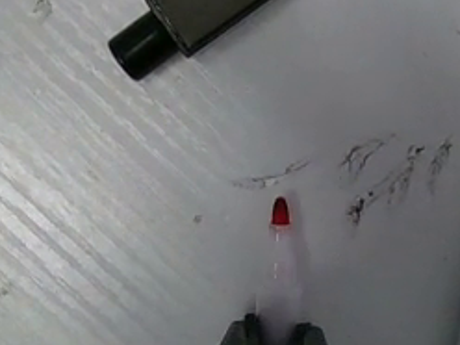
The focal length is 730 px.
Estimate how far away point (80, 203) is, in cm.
14.3
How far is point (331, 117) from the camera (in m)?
0.14
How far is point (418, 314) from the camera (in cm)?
15.2
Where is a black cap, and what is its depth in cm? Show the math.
Location: (143, 45)
Opposite edges: (119, 64), (165, 29)
Span in the image = sqrt((165 - 119)^2 + (64 - 29)^2) = 58 px
Real span: about 1.0 cm
Depth = focal length * real span / span in the image = 730 * 1.0 / 58 = 12.6 cm
